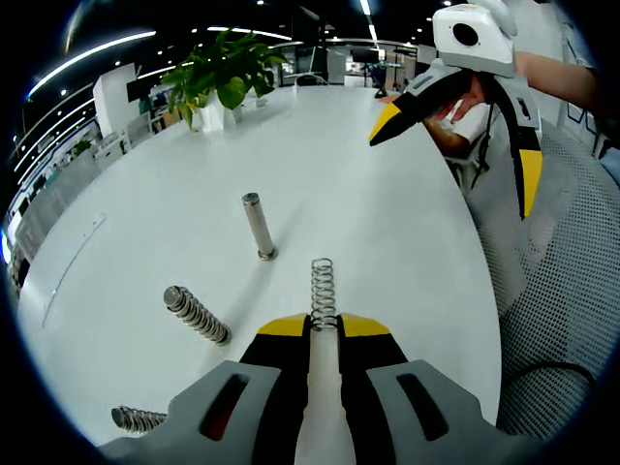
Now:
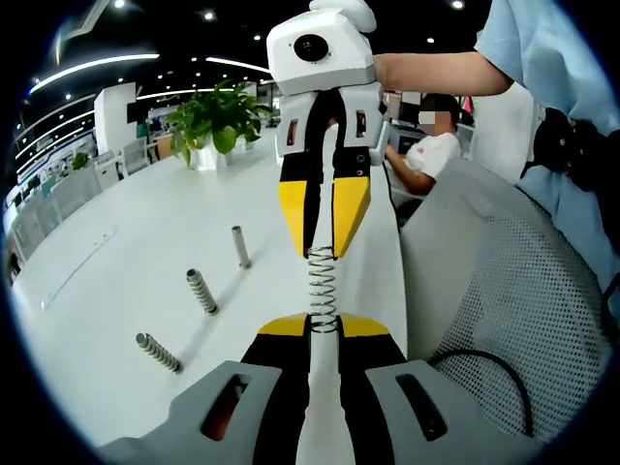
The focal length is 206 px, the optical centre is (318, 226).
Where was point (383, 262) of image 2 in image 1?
[460, 243]
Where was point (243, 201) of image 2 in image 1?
[258, 160]
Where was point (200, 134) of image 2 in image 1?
[201, 89]
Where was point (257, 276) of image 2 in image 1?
[288, 273]
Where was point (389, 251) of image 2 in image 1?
[463, 227]
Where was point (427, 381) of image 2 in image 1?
on the gripper
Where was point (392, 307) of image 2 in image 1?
[482, 312]
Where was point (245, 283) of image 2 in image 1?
[270, 285]
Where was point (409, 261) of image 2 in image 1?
[485, 241]
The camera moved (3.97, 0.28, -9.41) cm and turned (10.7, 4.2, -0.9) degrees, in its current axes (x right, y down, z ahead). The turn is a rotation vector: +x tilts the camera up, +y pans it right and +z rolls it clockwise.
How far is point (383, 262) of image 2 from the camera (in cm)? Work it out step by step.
In image 1: (460, 243)
Lens distortion: too large to triangulate
Estimated depth ~ 26.6 cm
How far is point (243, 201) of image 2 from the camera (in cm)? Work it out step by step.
In image 1: (258, 160)
Lens distortion: small
Without the rotation = (258, 160) rotated by (-10.7, -4.2, 0.9) degrees = (245, 198)
Parallax in y = 198 - 201 = -3 px, too small to triangulate
Estimated depth ~ 41.1 cm
